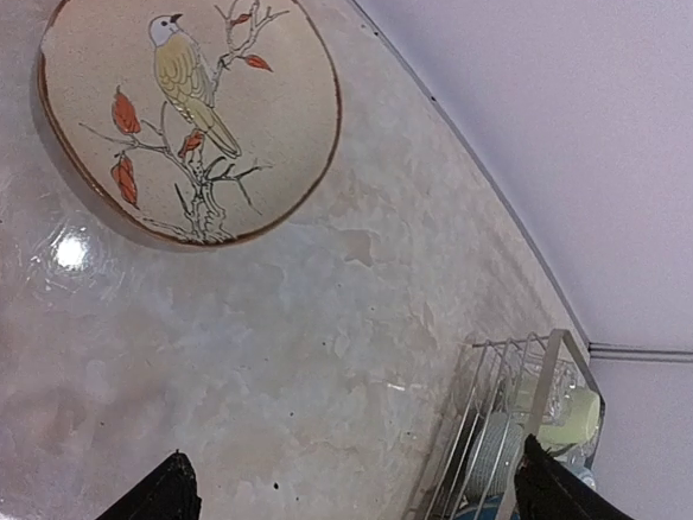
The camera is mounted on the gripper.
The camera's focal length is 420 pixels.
### Which vertical edge of the frame is the closest one to the cream plate at (191, 97), left or right?
1: right 2: left
2: left

### Would lifting the dish rack at (493, 373) straight up in the picture leave it on the right side of the image?
1: yes 2: no
1: yes

